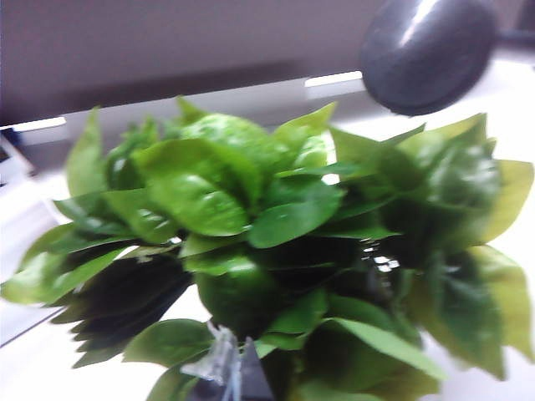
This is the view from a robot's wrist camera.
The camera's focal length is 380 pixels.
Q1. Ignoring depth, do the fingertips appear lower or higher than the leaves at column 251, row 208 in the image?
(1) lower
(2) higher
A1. (1) lower

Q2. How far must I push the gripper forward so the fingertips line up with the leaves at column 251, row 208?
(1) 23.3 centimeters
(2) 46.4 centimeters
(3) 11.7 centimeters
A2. (3) 11.7 centimeters

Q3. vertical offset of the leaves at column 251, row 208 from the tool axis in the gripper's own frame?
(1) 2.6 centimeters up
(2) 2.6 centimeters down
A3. (2) 2.6 centimeters down

